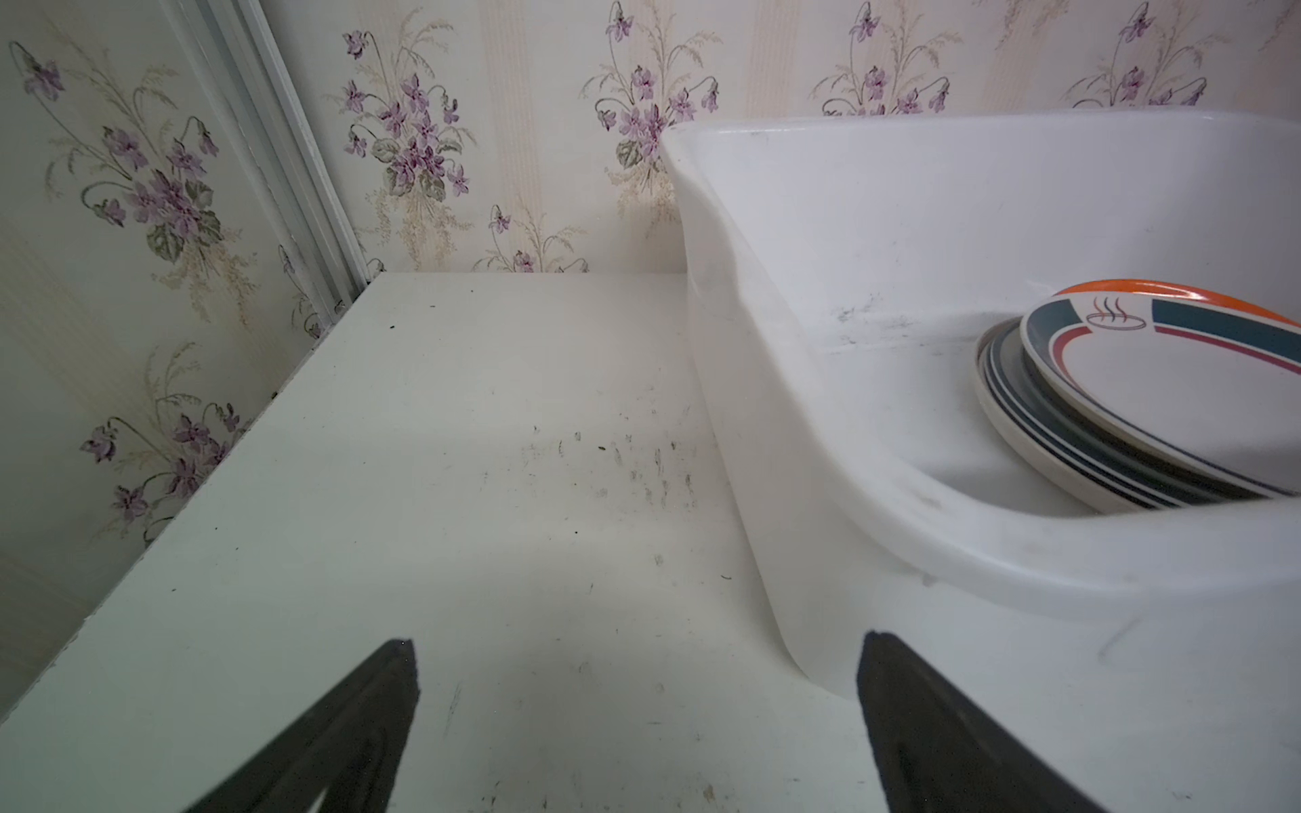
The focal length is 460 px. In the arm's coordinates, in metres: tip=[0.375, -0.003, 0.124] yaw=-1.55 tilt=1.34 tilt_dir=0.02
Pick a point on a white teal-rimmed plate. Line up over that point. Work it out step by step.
White teal-rimmed plate: at (1172, 362)
Spot straight below the gripper: (652, 800)
Gap right in the picture: about 0.316 m
Gap up in the picture: about 0.179 m
Picture right, in the arm's axes = (cos(yaw), sin(yaw)) = (cos(-1.55), sin(-1.55)) = (0.021, -1.000)
Picture up, in the arm's axes = (-sin(yaw), cos(yaw)) = (1.000, 0.021)
Move = gap right * picture right + gap up * picture up = 0.316 * (0.021, -1.000) + 0.179 * (1.000, 0.021) = (0.186, -0.312) m
Goal = tip + move = (0.375, -0.003) + (0.186, -0.312) = (0.561, -0.315) m
Distance to move = sqrt(0.186^2 + (-0.312)^2) = 0.363 m
Lined up before the move (within 0.02 m)? 0.363 >= 0.02, so no
